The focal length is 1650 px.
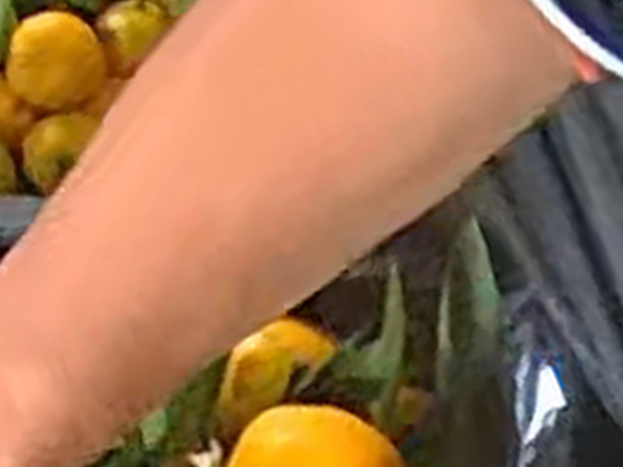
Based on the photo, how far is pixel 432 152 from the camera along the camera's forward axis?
367 millimetres

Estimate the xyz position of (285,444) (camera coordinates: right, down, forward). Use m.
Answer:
(-0.008, 0.061, 0.480)

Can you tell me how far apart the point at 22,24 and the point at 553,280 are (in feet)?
1.45

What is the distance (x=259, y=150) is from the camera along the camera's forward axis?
1.146 ft

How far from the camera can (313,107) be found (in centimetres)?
34.9

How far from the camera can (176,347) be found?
1.169ft

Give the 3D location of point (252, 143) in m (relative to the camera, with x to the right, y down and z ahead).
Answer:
(-0.013, -0.019, 0.349)

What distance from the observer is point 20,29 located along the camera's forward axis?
874 millimetres

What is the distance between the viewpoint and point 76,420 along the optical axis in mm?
349

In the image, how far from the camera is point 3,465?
1.127ft

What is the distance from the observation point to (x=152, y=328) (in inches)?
13.91

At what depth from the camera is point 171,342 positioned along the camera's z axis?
356 millimetres

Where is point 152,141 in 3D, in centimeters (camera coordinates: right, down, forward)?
(-3.4, -2.0, 35.2)
